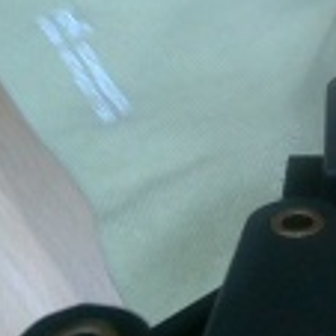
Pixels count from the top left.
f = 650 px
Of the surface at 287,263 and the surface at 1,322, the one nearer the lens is the surface at 287,263.
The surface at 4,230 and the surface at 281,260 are 15 cm apart.
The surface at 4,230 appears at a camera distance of 21 cm.
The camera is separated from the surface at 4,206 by 21 cm.
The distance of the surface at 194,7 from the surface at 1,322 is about 10 cm.
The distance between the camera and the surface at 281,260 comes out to 7 cm.
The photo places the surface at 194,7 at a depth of 17 cm.
